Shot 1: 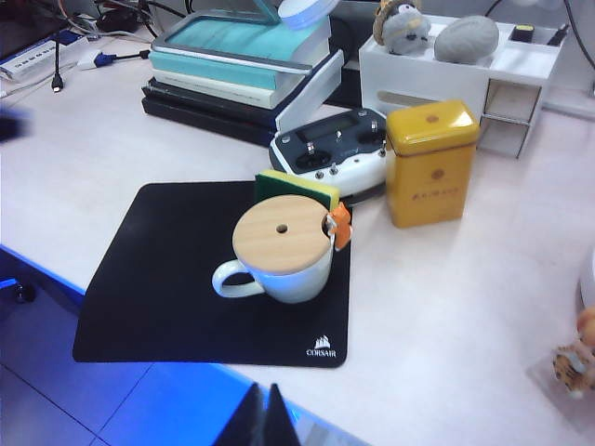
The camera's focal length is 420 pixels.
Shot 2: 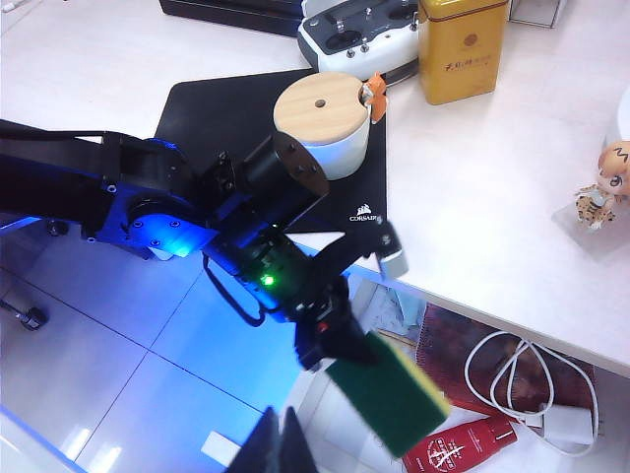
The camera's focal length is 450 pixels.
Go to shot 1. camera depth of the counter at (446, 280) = 46.2 centimeters
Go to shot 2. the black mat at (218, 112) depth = 62.4 centimeters
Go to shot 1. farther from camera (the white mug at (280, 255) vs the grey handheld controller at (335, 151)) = the grey handheld controller
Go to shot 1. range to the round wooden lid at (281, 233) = 42.7 centimeters
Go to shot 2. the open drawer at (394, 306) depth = 60.2 centimeters
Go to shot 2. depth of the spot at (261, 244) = 35.5 centimeters
